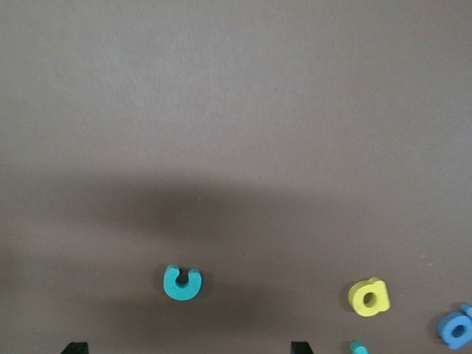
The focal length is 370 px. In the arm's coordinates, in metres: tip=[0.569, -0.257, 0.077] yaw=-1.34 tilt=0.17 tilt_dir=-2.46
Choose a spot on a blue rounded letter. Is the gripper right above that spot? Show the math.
Blue rounded letter: pixel (461, 325)
Where the gripper would land: (188, 280)
Error right in the image ≈ 0.199 m
Error up in the image ≈ -0.048 m
Image right, in the arm's axes = (cos(yaw), sin(yaw)) = (cos(-1.34), sin(-1.34)) = (0.229, -0.973)
Image up, in the arm's axes = (-sin(yaw), cos(yaw)) = (0.973, 0.229)
Move = error right × image right + error up × image up = 0.199 × (0.229, -0.973) + (-0.048) × (0.973, 0.229) = (-0.001, -0.205) m
New position = tip + move = (0.569, -0.257) + (-0.001, -0.205) = (0.568, -0.462) m
Distance to move = √((-0.001)² + (-0.205)²) = 0.205 m
Lined up (within 0.02 m)? 0.205 ≥ 0.02, so no
